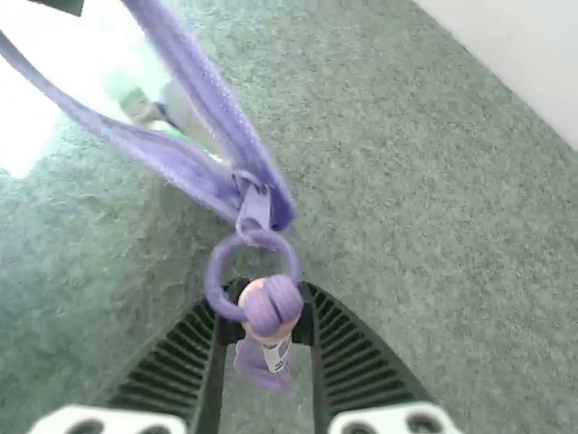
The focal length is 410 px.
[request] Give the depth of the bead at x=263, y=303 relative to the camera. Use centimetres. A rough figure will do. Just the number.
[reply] 11
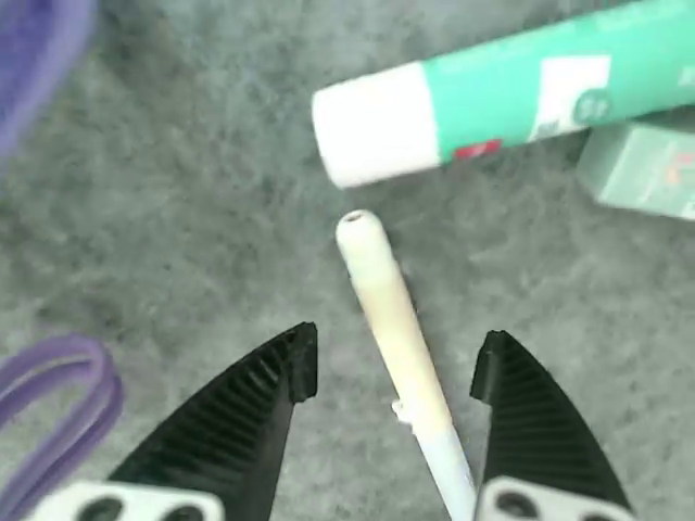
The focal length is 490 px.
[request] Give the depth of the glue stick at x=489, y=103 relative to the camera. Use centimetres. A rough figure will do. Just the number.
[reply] 9
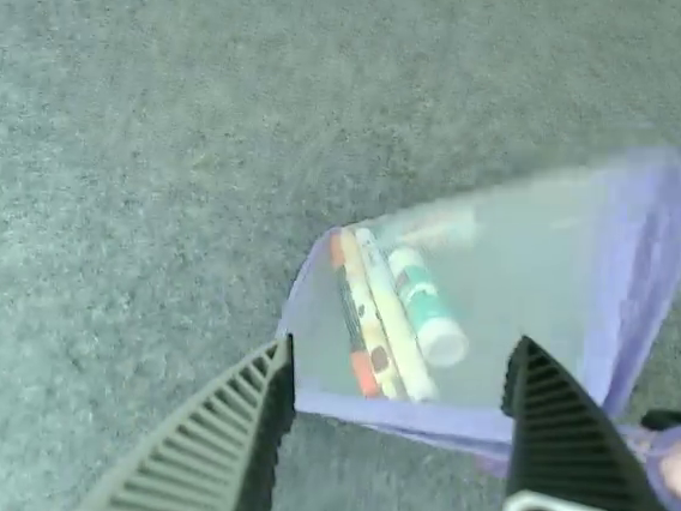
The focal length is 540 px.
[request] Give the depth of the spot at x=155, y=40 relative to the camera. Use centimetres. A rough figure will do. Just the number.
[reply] 40
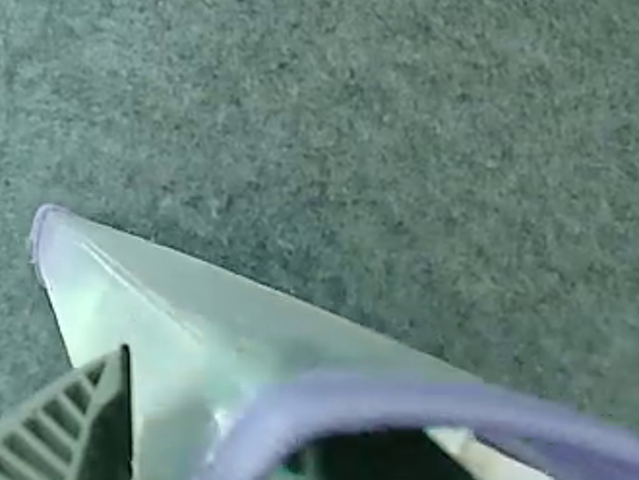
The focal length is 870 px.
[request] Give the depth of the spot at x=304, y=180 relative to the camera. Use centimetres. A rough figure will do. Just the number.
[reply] 34
